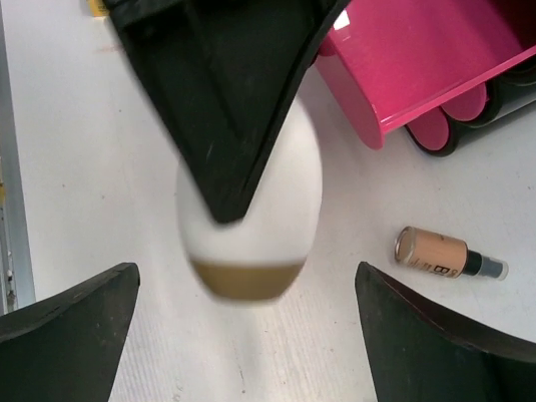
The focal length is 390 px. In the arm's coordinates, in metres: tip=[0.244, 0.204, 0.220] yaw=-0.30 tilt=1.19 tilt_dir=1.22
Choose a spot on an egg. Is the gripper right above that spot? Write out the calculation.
Egg: at (252, 220)
Where the gripper would land: (242, 285)
Gap right in the picture ~ 0.002 m
Gap up in the picture ~ 0.024 m
Picture right, in the arm's axes = (cos(yaw), sin(yaw)) = (cos(-0.30), sin(-0.30)) = (0.955, -0.296)
Picture up, in the arm's axes = (-sin(yaw), cos(yaw)) = (0.296, 0.955)
Move = gap right * picture right + gap up * picture up = 0.002 * (0.955, -0.296) + 0.024 * (0.296, 0.955) = (0.009, 0.022) m
New position = tip + move = (0.244, 0.204) + (0.009, 0.022) = (0.253, 0.226) m
Length of the move = sqrt(0.009**2 + 0.022**2) = 0.024 m
Lined up (within 0.02 m)? 0.024 >= 0.02, so no
